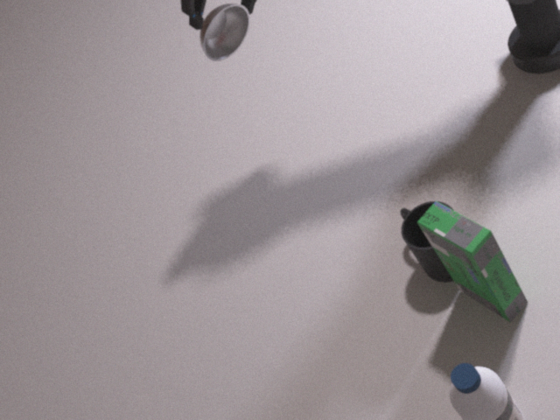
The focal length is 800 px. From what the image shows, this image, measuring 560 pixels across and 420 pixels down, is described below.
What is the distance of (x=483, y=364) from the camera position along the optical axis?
102.2 centimetres

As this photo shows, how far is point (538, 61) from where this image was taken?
122.4 cm

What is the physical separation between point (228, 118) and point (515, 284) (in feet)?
2.400

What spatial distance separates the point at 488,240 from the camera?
925 mm

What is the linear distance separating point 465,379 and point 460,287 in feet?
0.770

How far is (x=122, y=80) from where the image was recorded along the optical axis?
1820 mm

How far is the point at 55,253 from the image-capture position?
1.573 metres

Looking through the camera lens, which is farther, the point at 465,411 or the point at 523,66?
the point at 523,66

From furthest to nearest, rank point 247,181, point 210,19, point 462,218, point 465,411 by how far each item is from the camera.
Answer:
point 247,181, point 210,19, point 462,218, point 465,411

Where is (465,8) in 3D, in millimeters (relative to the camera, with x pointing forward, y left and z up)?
(1417, -327, 356)

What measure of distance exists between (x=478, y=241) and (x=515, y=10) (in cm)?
44.4

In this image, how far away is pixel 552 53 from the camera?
1.214m

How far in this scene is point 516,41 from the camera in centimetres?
126.4

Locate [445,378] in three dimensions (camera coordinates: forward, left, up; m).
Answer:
(1.035, -0.214, -0.217)

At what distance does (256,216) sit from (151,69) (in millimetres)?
585

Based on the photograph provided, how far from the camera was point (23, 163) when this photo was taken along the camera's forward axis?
5.969 feet

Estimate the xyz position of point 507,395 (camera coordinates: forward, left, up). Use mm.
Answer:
(893, -253, -207)

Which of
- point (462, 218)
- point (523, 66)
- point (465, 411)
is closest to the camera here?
point (465, 411)

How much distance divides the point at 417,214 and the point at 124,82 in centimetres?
93.3

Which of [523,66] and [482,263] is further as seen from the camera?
[523,66]

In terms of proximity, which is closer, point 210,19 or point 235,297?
point 210,19

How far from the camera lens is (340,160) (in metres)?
1.348

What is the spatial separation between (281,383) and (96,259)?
51.8 centimetres
